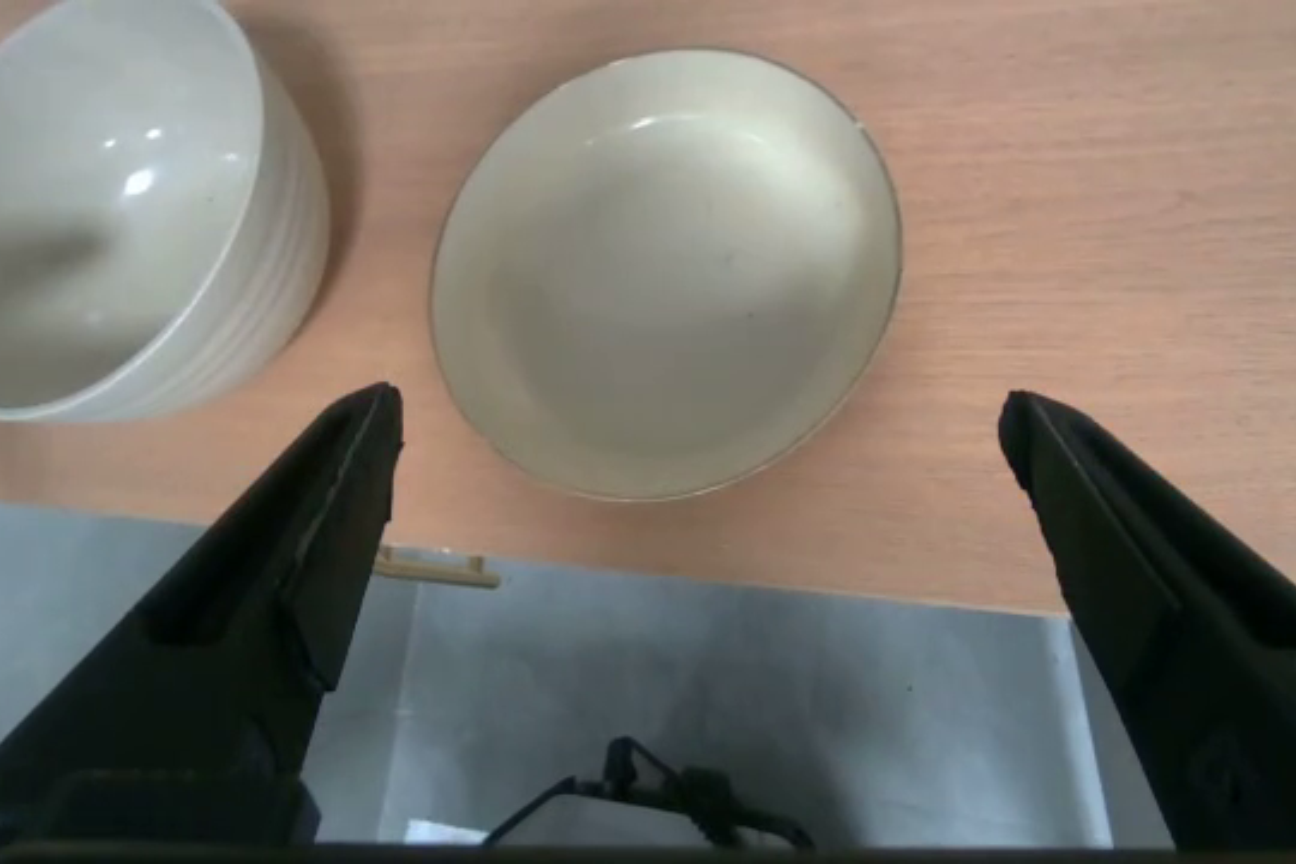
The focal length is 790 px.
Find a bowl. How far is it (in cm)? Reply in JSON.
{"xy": [670, 250], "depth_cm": 27.6}
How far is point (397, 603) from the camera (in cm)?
105.8
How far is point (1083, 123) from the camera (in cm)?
25.1
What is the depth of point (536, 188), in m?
0.30
